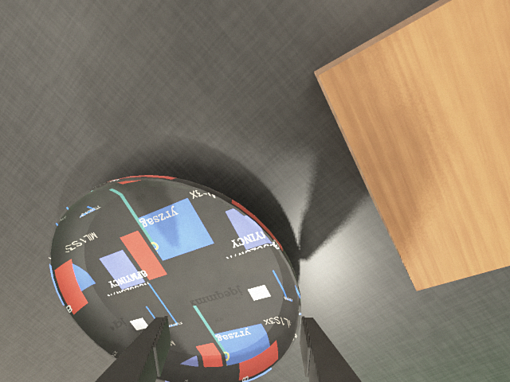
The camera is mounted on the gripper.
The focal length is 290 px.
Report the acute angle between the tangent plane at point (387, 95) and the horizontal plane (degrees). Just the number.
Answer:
0
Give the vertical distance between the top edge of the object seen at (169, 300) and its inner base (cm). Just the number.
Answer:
1.6
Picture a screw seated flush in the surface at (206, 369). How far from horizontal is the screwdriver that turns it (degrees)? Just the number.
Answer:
37
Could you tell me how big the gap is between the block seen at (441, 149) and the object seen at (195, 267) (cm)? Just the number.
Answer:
4.9
